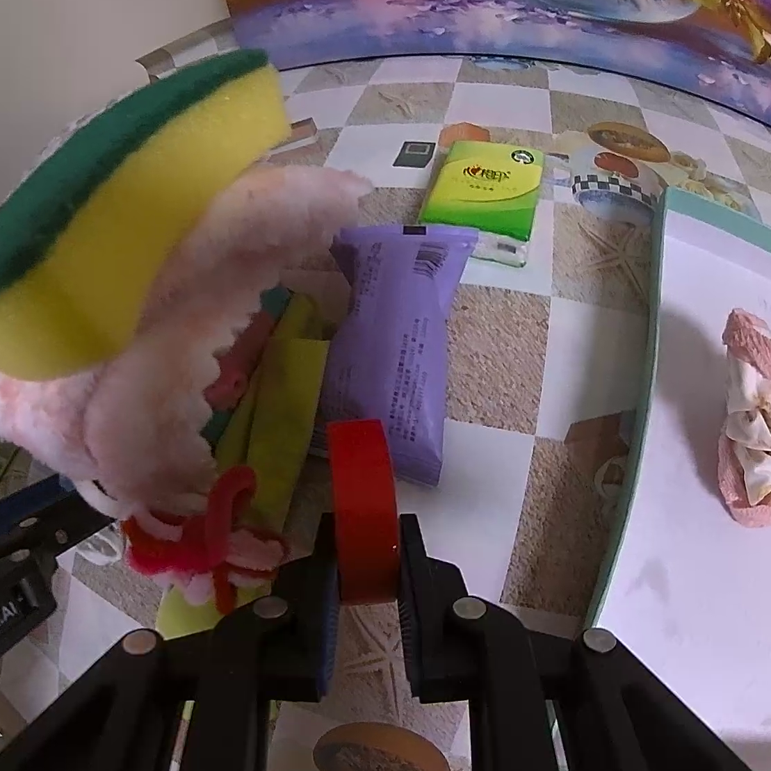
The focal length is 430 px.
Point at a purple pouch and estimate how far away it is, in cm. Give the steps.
Location: (388, 354)
Edges: (332, 339), (446, 356)
Span in pixels = sqrt((446 - 332)**2 + (356 - 339)**2) = 115 px
True span ~ 4.1 cm
Distance from the camera = focal length * true span / span in pixels = 430 * 4.1 / 115 = 15.3 cm
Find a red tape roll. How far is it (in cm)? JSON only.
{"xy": [364, 502], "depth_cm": 10.2}
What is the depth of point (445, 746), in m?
0.119
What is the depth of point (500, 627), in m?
0.071
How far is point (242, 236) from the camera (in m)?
0.097
